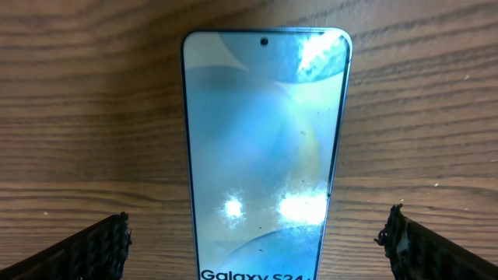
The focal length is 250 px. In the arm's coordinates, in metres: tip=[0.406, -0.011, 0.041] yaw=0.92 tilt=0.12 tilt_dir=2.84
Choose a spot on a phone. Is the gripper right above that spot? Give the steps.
Phone: pixel (261, 140)
Where the gripper would land: (251, 180)
Error right in the image ~ 0.005 m
Error up in the image ~ 0.023 m
Image right, in the arm's axes = (cos(yaw), sin(yaw)) = (cos(0.92), sin(0.92)) = (0.606, 0.796)
Image up, in the arm's axes = (-sin(yaw), cos(yaw)) = (-0.796, 0.606)
Move = error right * image right + error up * image up = 0.005 * (0.606, 0.796) + 0.023 * (-0.796, 0.606) = (-0.015, 0.018) m
Goal = tip + move = (0.406, -0.011) + (-0.015, 0.018) = (0.391, 0.007) m
Length of the move = sqrt((-0.015)**2 + 0.018**2) = 0.023 m
Lined up (within 0.02 m)? 0.023 >= 0.02, so no
